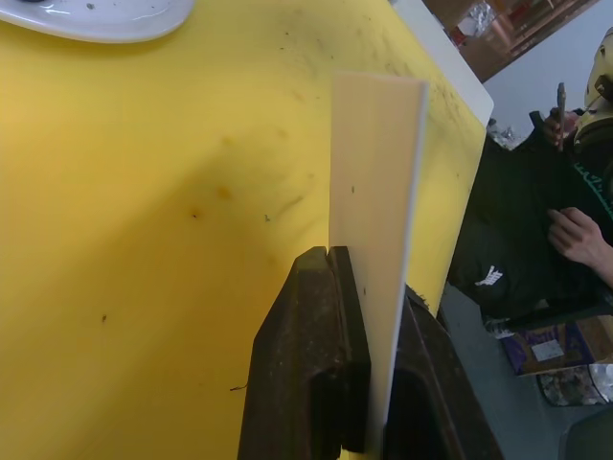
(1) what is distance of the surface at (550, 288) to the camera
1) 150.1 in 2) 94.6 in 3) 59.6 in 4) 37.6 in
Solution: 4
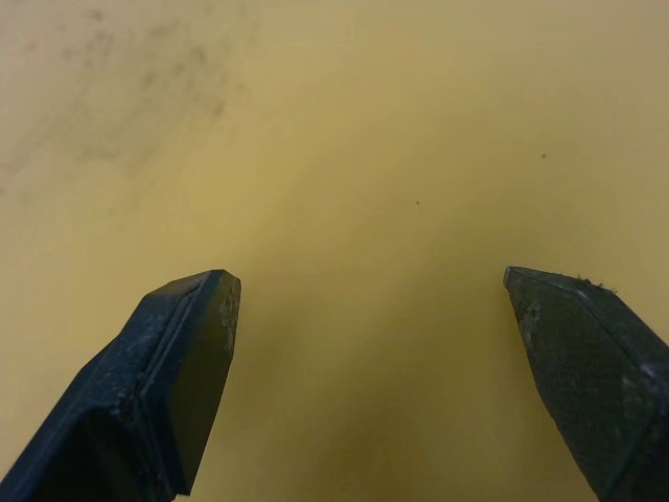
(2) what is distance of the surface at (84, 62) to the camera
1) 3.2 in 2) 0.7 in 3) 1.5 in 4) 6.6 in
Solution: 4
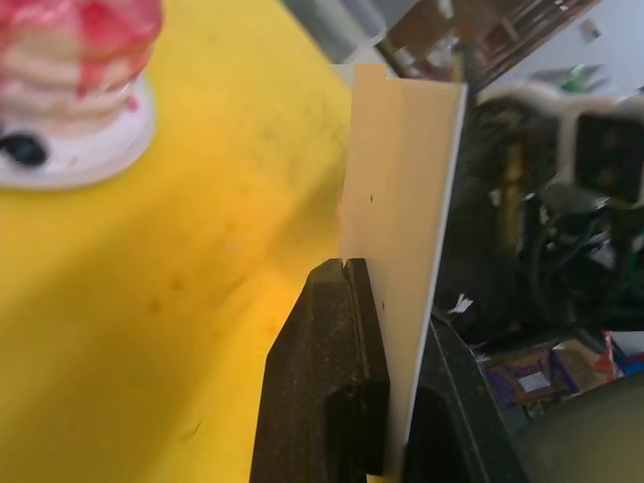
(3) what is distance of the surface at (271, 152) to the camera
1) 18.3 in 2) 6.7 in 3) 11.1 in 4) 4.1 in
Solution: 3
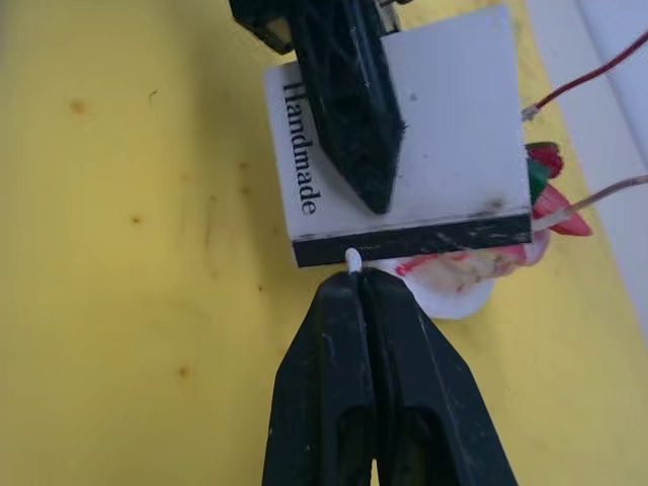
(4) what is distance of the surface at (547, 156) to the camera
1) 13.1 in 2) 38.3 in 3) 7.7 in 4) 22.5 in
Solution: 3
